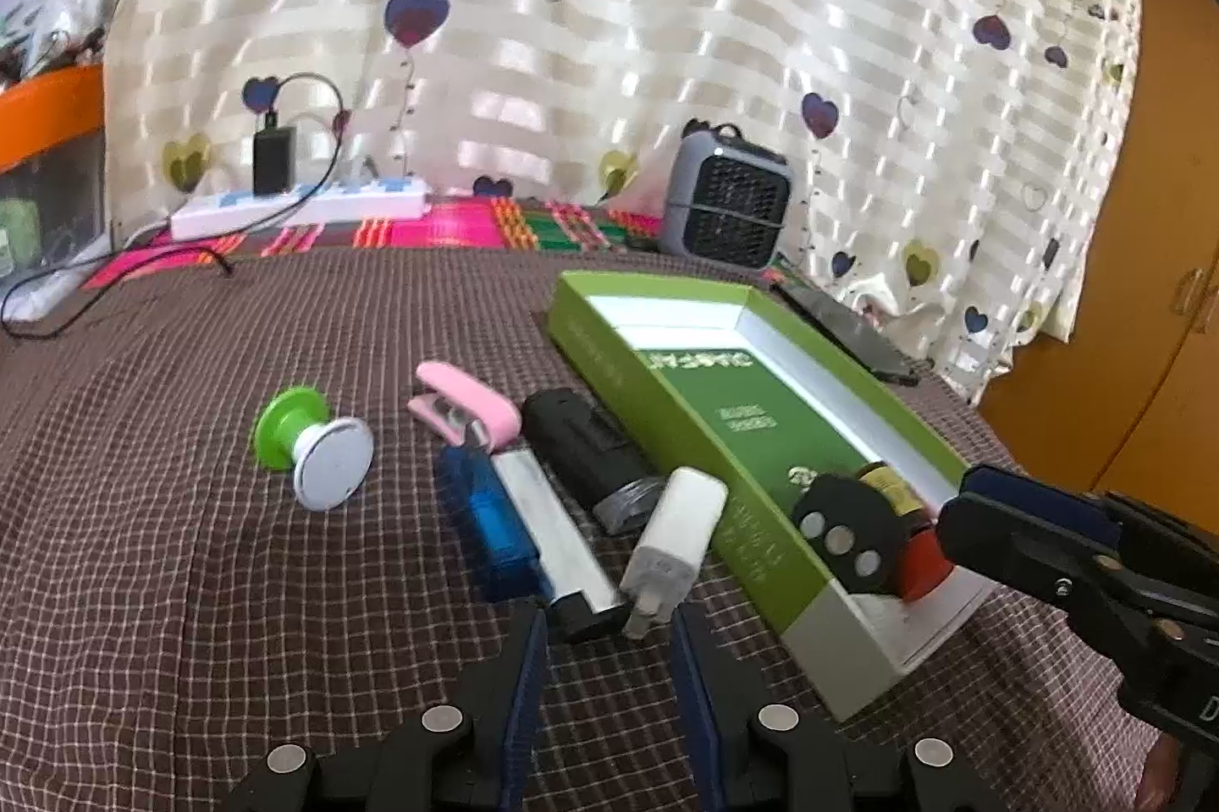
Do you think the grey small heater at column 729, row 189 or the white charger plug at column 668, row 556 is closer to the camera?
It looks like the white charger plug is nearer.
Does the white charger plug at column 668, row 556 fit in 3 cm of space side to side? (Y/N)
Y
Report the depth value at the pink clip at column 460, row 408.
Close to 190 mm.
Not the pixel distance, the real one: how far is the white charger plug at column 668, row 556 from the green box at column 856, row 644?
About 63 mm.
